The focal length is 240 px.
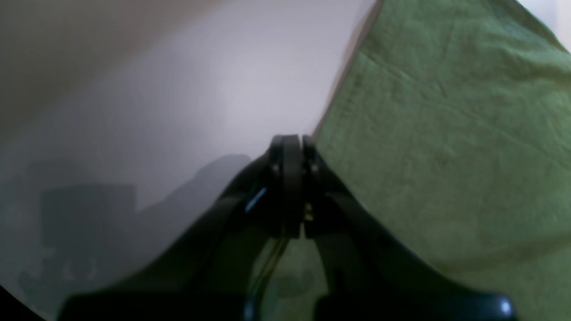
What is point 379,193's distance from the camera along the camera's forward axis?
0.159 m

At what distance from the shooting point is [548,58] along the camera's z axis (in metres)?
0.183

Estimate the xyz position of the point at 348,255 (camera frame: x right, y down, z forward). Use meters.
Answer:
(0.016, 0.026, 0.069)

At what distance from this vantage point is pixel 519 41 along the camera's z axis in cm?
18.1

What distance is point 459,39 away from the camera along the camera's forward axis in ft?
0.579

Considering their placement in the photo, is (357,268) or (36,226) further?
(36,226)

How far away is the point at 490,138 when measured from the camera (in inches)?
6.70

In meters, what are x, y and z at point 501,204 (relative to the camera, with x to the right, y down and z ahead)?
(0.147, 0.029, 0.166)

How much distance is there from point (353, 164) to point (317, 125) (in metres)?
0.035

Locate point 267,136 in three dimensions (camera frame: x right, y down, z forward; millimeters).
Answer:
(-15, -17, 159)

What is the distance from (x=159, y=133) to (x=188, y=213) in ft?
0.176

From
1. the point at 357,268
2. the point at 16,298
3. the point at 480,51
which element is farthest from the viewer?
the point at 480,51

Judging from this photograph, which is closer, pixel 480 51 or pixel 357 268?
pixel 357 268

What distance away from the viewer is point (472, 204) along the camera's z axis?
0.164m

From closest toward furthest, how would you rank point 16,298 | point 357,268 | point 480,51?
point 357,268, point 16,298, point 480,51

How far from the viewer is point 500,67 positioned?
17.7 cm

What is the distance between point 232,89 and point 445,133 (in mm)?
149

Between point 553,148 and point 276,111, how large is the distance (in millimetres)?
206

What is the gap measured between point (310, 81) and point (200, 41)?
0.078m

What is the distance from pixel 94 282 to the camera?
0.466 ft

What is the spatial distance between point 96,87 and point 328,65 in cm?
15.0

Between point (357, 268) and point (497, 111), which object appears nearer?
point (357, 268)

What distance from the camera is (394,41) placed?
0.172 metres
